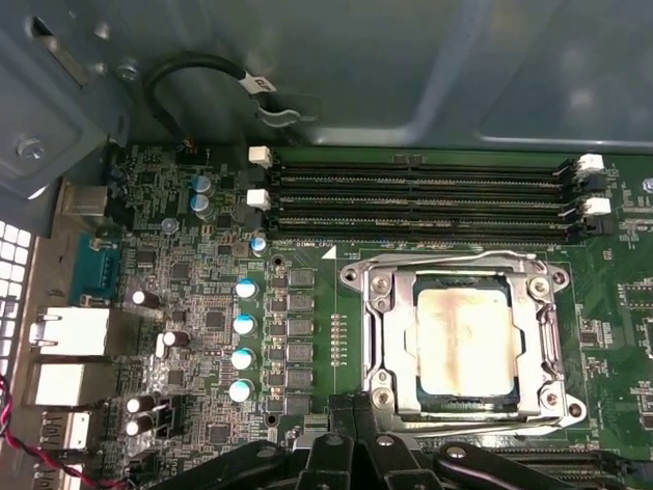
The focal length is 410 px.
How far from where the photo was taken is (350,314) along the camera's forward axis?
178mm

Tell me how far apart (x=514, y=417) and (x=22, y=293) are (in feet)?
0.62

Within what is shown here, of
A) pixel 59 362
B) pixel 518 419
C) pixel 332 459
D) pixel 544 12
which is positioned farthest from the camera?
pixel 518 419

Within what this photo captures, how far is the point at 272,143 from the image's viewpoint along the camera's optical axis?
197mm

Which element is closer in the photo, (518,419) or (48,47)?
(48,47)

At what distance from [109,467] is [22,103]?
5.34 inches

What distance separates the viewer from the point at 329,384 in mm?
170

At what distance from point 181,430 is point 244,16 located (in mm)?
154

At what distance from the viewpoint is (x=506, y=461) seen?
0.10 m

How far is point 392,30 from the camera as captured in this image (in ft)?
0.43

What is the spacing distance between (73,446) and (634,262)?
9.74 inches

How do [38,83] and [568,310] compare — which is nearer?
[38,83]

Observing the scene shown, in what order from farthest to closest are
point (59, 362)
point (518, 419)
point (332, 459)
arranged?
1. point (518, 419)
2. point (59, 362)
3. point (332, 459)

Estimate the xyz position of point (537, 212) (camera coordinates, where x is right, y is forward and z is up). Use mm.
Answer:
(97, 189, 15)

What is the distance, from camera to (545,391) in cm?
16.5

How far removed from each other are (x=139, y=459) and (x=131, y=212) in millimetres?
103

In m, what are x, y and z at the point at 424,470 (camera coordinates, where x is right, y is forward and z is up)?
(0.022, 0.090, -0.050)

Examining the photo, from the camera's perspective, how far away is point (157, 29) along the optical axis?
0.427 ft

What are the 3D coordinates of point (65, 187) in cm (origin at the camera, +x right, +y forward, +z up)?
(-10.2, 16.0, 2.3)

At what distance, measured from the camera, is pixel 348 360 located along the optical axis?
173mm

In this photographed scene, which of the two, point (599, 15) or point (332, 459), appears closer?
point (332, 459)

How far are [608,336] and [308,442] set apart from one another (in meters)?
0.15

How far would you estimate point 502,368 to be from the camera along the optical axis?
0.17 m
